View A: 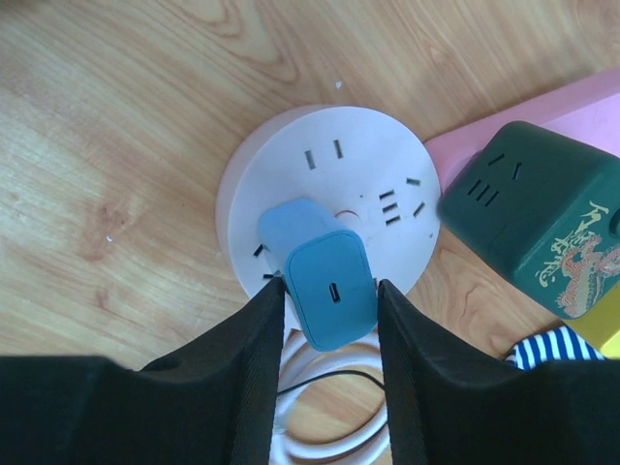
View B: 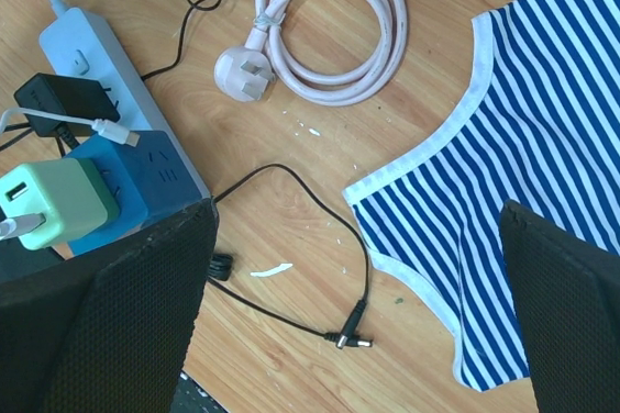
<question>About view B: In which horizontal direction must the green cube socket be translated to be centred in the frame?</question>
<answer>Right.</answer>
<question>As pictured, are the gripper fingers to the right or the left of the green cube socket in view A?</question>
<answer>Left.</answer>
